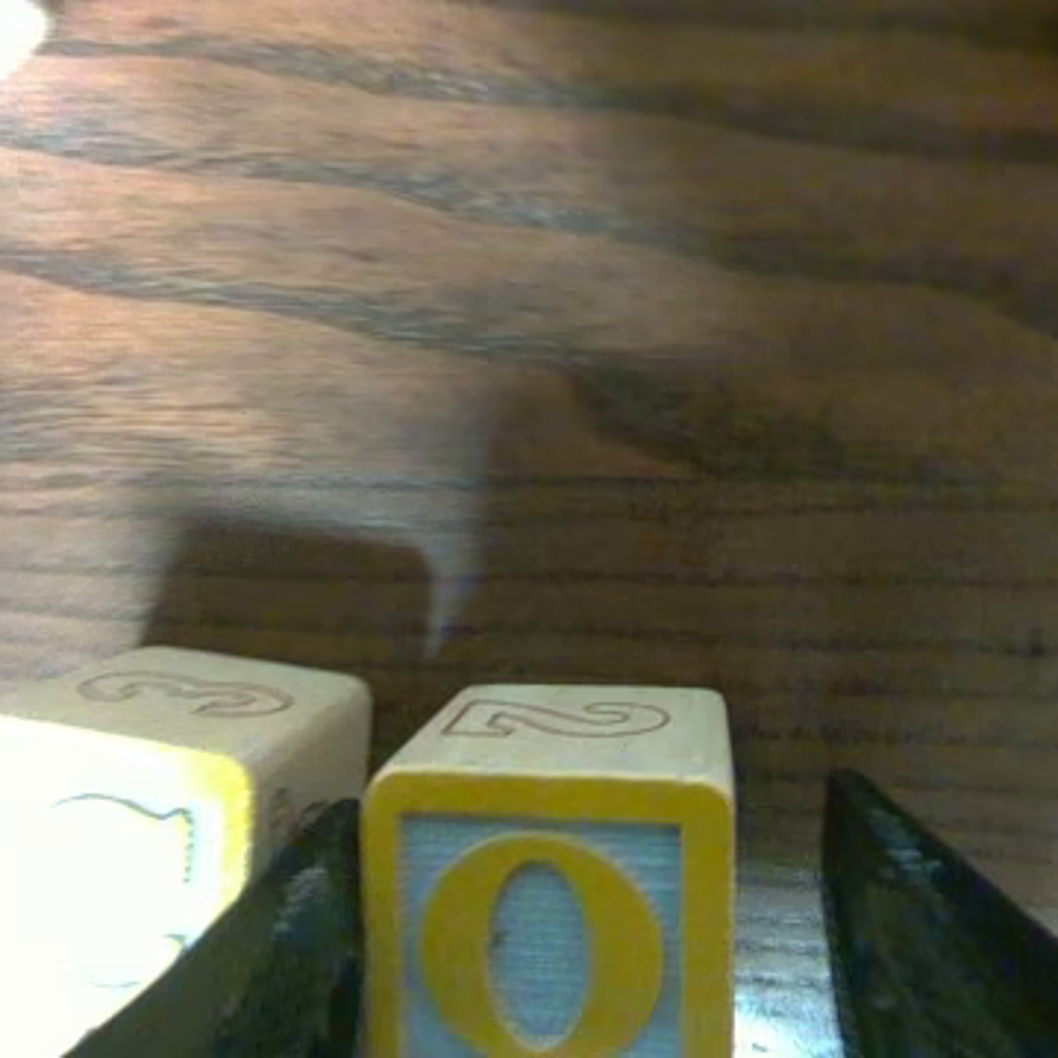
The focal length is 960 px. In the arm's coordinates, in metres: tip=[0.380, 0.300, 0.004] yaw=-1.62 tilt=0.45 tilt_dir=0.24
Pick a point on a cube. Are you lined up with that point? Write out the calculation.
Cube: pixel (545, 827)
Spot straight below the gripper: (570, 874)
Error right in the picture ~ 0.000 m
Error up in the picture ~ 0.011 m
Picture right, in the arm's axes = (cos(yaw), sin(yaw)) = (cos(-1.62), sin(-1.62)) = (-0.049, -0.999)
Picture up, in the arm's axes = (-sin(yaw), cos(yaw)) = (0.999, -0.049)
Move = error right * picture right + error up * picture up = 0.000 * (-0.049, -0.999) + 0.011 * (0.999, -0.049) = (0.011, -0.001) m
Goal = tip + move = (0.380, 0.300) + (0.011, -0.001) = (0.391, 0.299) m
Length of the move = sqrt(0.011**2 + (-0.001)**2) = 0.011 m
Lined up (within 0.02 m)? 0.011 < 0.02, so yes
